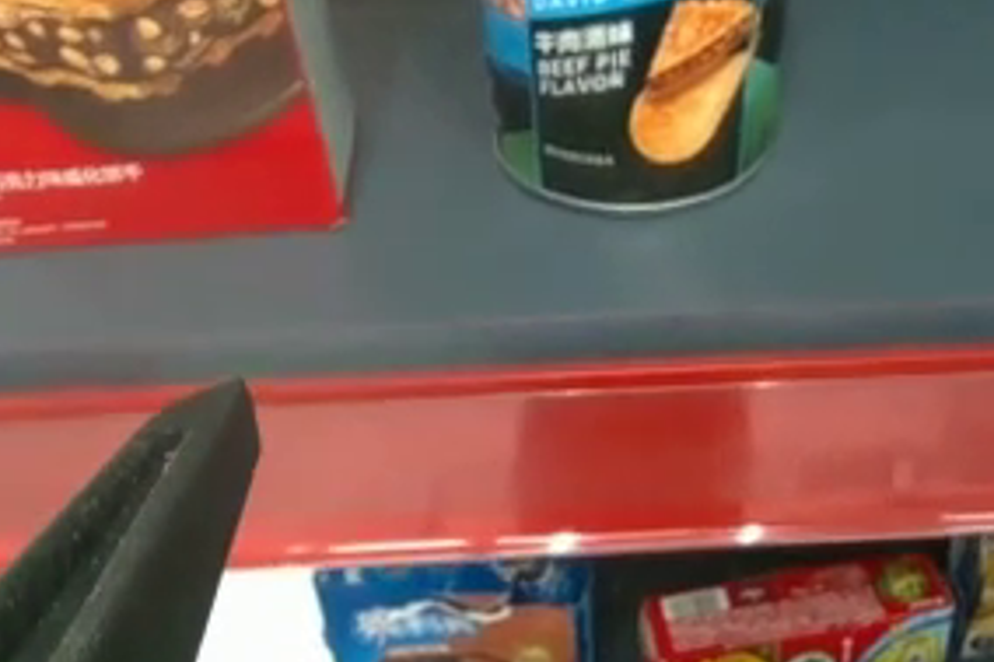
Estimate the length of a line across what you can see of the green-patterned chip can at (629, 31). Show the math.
True size ≈ 5.8 cm
Endpoints: (488, 31), (782, 31)
Apparent size = 782 − 488 = 294 px
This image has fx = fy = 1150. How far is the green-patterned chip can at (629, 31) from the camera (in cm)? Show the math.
Distance from the camera = focal length × true size / apparent size = 1150 × 5.8 / 294 = 22.7 cm
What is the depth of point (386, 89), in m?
0.279
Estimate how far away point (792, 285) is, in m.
0.233
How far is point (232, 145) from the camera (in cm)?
23.0
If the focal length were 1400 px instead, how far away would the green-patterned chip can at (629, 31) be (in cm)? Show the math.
Distance from the camera = focal length × true size / apparent size = 1400 × 5.8 / 294 = 27.6 cm
